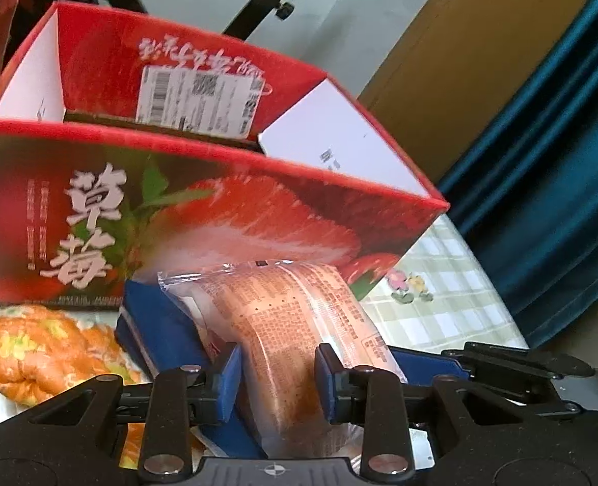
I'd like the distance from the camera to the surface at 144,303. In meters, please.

0.197

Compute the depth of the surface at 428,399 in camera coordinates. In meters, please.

0.093

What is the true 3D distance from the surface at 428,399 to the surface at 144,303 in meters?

0.160

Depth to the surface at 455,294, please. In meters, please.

0.479

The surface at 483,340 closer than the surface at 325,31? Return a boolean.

true

